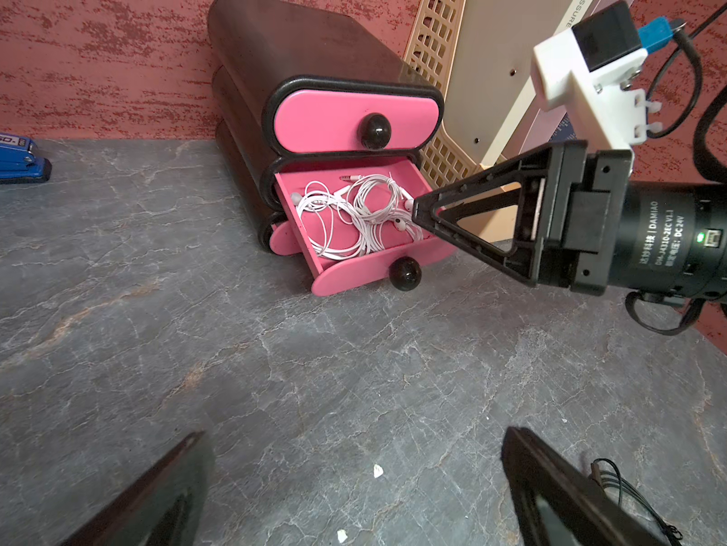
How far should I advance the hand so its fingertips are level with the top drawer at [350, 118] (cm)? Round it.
23
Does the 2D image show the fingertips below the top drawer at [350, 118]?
yes
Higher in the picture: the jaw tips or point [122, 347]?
point [122, 347]
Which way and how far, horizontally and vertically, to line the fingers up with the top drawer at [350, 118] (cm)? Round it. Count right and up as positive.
(-1, 8)
